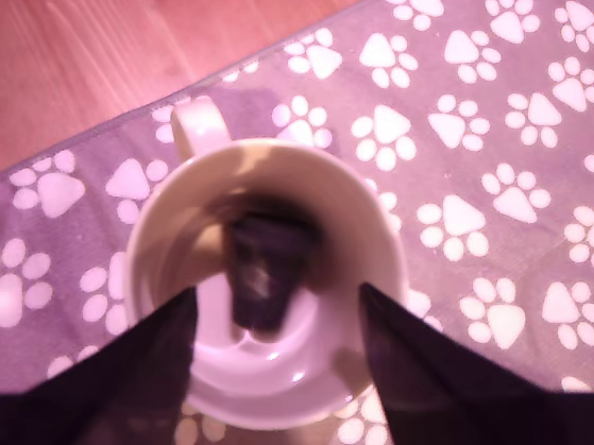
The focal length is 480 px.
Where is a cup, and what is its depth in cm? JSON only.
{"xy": [283, 380], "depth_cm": 17.2}
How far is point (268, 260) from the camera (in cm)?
18.1
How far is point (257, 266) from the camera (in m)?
0.181
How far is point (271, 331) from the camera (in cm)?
19.7
